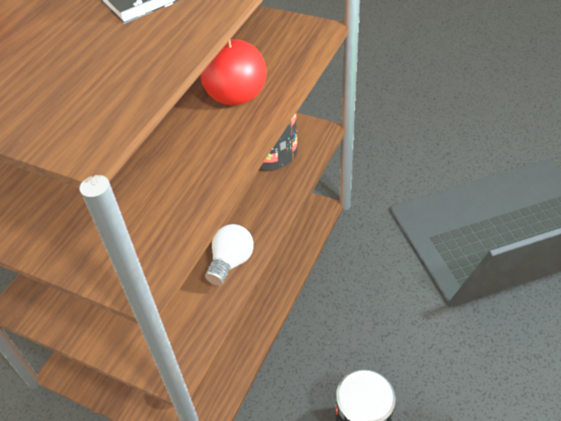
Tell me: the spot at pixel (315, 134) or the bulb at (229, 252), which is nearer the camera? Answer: the bulb at (229, 252)
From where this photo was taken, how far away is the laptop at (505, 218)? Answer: 110.0 centimetres
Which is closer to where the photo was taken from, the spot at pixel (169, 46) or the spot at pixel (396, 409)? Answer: the spot at pixel (169, 46)
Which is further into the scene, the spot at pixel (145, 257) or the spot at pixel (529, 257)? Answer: the spot at pixel (529, 257)
